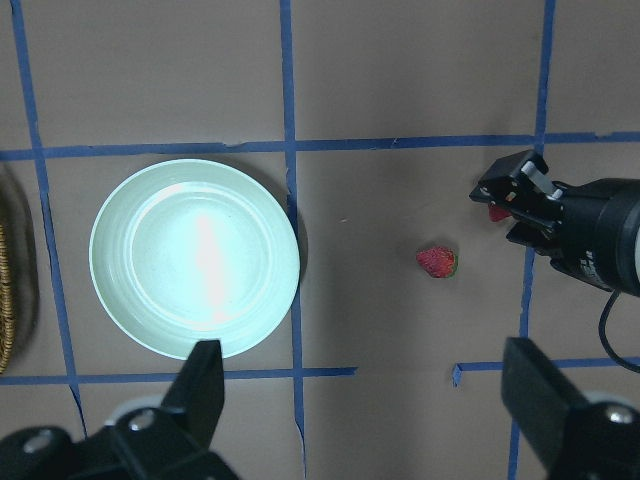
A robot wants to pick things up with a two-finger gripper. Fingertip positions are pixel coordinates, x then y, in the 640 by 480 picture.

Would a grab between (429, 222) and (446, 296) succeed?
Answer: Yes

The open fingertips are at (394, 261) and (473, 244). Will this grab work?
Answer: Yes

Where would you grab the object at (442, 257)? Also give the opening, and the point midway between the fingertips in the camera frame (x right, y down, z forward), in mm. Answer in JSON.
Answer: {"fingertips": [[434, 235], [434, 282]], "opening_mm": 48, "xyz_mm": [104, 21, 455]}

